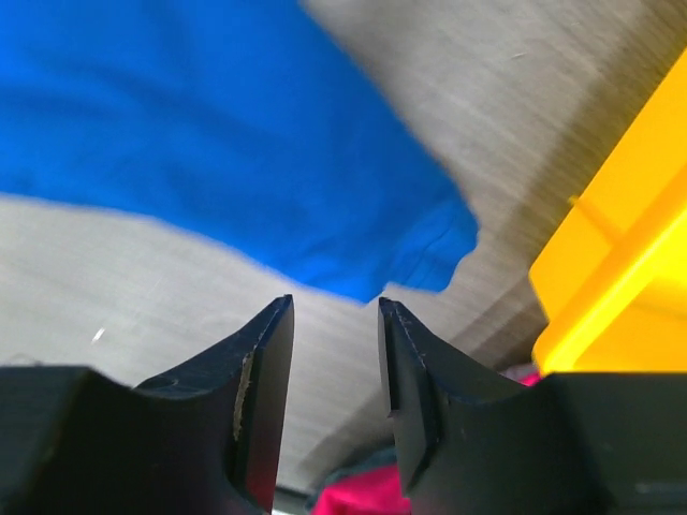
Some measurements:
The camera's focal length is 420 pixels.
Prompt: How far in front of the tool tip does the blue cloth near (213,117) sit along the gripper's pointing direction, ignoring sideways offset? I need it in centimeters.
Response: 6.2 cm

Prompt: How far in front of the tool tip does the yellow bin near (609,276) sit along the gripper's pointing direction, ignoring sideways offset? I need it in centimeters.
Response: 0.6 cm

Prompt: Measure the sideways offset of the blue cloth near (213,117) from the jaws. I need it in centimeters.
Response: left: 4.8 cm

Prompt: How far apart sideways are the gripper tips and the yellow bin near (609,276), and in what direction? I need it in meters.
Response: right: 0.095 m

